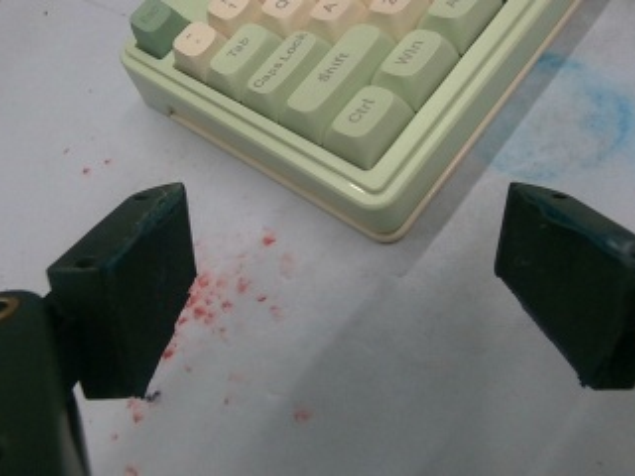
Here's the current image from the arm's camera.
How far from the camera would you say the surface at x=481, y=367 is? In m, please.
about 0.110m

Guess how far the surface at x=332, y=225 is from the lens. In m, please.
about 0.143m

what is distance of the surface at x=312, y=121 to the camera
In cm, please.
about 12.8cm

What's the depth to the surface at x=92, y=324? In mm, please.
about 73mm

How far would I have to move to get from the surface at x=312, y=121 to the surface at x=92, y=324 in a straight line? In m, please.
about 0.082m

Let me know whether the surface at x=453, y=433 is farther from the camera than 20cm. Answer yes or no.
no

